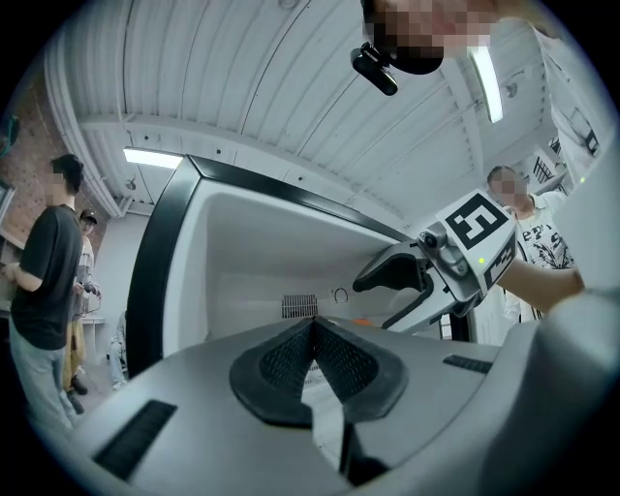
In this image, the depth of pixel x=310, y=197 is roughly 0.13 metres.
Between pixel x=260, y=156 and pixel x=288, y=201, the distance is 1.71 metres.
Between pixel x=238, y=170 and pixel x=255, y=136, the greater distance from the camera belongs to pixel x=255, y=136.
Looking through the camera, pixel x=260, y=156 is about 1.41 metres away.
